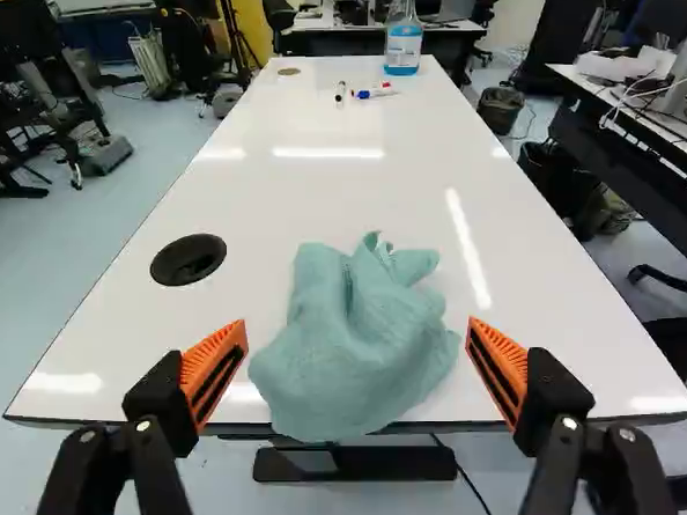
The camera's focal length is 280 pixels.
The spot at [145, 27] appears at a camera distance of 3.876 metres.
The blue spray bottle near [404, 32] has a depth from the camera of 0.755 metres.
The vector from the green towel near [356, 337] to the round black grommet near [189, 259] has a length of 0.218 metres.
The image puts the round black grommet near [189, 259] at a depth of 0.306 metres.
